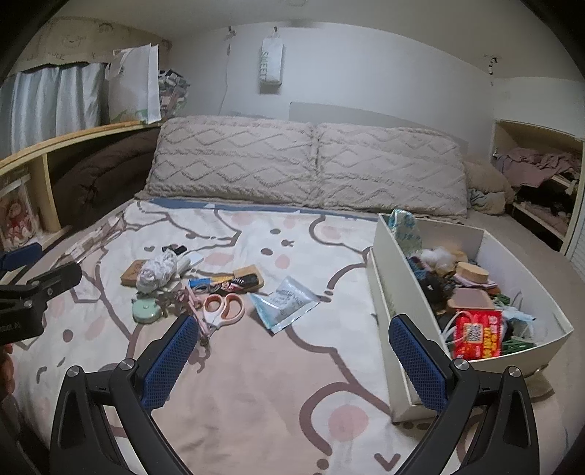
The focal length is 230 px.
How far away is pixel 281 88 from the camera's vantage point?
3.371ft

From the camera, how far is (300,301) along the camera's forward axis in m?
0.322

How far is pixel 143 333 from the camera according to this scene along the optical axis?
9.74 inches

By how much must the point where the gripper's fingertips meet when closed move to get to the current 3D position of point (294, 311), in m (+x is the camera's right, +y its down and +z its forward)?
(-0.002, 0.048, 0.181)

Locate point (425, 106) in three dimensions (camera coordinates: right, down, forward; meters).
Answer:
(0.779, -0.871, 0.975)

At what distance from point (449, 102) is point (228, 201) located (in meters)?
1.420

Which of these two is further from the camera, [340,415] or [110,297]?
[110,297]

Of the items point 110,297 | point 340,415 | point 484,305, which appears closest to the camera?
point 340,415

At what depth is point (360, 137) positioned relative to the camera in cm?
78.2

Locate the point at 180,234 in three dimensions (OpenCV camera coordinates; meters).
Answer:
(-0.276, -0.040, 0.492)

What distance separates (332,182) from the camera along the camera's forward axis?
30.68 inches

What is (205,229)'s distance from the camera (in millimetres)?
523

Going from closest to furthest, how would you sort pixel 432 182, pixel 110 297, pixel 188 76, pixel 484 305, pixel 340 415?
pixel 340 415 < pixel 484 305 < pixel 110 297 < pixel 432 182 < pixel 188 76

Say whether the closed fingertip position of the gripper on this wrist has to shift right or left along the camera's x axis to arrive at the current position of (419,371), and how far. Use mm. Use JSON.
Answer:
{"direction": "right", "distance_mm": 49}

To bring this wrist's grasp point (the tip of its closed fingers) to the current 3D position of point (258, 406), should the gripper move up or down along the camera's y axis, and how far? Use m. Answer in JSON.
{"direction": "down", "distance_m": 0.122}

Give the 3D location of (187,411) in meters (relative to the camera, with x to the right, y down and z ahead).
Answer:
(-0.110, 0.165, 0.169)

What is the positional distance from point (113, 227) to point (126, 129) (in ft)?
1.582

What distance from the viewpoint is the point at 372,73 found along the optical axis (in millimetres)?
926

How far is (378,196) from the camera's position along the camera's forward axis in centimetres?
74.6

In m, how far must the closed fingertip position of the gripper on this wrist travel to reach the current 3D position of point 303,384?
0.137

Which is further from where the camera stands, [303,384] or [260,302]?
[260,302]

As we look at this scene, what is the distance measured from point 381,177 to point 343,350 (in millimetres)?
684

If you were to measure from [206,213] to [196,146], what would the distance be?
1.168 ft

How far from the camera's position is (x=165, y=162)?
70.7 cm

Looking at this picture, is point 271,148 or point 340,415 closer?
point 340,415

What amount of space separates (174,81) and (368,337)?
122.0 cm

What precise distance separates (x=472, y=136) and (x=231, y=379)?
5.672ft
